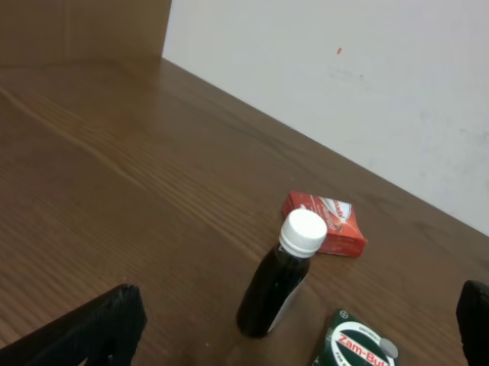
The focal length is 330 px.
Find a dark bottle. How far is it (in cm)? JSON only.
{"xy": [282, 270], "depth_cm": 22.9}
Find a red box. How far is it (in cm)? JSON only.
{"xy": [346, 241], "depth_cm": 37.6}
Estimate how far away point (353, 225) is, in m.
0.393
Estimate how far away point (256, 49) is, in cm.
63.7
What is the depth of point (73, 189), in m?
0.324
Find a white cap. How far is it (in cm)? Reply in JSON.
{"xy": [303, 234], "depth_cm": 21.7}
